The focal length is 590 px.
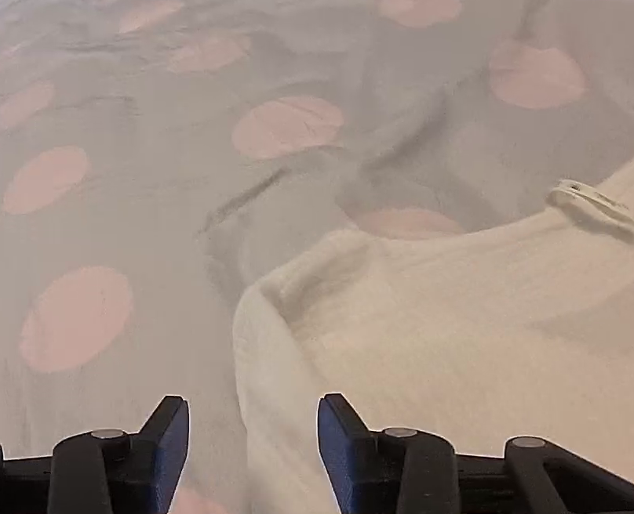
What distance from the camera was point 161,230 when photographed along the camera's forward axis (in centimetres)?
32.4

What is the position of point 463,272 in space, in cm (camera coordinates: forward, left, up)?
(26.8, -6.9, -0.7)

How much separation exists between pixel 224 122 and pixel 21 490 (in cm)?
32.5

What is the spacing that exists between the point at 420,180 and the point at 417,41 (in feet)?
0.50

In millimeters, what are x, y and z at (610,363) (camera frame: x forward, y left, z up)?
(223, -126, -44)

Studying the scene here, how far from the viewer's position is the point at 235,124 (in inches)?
14.87

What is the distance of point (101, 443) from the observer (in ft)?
0.31

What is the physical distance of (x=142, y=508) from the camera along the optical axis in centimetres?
9.3

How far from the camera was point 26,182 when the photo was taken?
15.31 inches

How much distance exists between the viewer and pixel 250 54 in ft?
1.44

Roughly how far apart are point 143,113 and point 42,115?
112 millimetres

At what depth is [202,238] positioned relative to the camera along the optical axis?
313 mm

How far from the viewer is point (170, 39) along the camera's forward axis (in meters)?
0.49

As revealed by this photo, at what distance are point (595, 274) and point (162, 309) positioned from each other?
0.21 meters

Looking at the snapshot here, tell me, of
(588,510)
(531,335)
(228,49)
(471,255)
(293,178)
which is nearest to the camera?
(588,510)

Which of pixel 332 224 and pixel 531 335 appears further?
pixel 332 224

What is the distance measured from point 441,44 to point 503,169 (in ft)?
0.46

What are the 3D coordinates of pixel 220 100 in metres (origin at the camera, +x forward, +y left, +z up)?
(0.403, 0.068, 0.112)

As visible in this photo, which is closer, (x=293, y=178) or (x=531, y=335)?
(x=531, y=335)

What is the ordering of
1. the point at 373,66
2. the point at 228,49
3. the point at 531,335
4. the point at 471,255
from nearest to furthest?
1. the point at 531,335
2. the point at 471,255
3. the point at 373,66
4. the point at 228,49

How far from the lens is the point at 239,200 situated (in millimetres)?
329

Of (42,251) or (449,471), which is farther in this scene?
(42,251)

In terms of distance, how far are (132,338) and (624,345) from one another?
23.2cm
